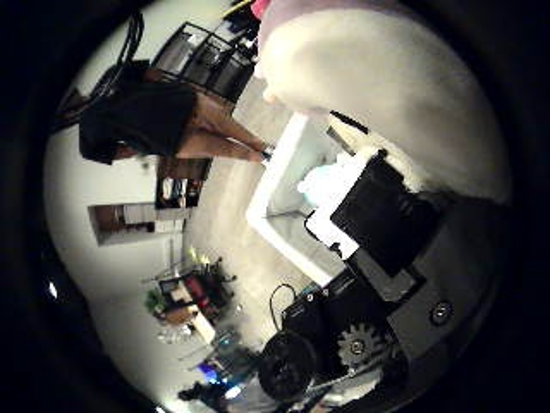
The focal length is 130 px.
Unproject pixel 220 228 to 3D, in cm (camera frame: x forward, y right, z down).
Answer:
(186.7, -80.5, 38.0)

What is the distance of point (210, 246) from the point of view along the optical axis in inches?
82.16

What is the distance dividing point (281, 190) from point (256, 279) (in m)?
1.646

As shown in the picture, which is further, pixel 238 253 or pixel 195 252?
pixel 195 252

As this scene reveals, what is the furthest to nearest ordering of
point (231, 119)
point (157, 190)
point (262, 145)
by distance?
point (157, 190) > point (262, 145) > point (231, 119)

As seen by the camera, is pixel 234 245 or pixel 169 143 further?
pixel 234 245

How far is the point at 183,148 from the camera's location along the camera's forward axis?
1.869 ft

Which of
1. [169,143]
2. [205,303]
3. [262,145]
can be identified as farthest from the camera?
[205,303]

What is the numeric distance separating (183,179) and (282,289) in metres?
2.205

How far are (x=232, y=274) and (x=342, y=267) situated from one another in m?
2.001

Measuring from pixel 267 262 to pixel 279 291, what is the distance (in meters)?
0.418

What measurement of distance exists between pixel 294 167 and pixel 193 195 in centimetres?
252.1

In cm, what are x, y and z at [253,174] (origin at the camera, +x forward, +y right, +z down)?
(147.5, -23.5, -33.1)

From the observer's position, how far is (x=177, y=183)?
1.811 metres

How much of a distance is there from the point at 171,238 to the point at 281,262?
2654 millimetres

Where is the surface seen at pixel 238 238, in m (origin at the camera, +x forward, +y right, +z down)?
(1.659, -0.476, 0.470)

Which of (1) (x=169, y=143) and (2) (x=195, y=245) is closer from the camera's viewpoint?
(1) (x=169, y=143)

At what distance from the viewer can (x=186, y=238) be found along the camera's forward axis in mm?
2741

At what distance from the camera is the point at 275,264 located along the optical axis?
1.353m

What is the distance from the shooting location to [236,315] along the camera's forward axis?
1.881m

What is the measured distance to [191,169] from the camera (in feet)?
5.950

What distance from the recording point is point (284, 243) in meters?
0.213

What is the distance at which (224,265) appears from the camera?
74.23 inches
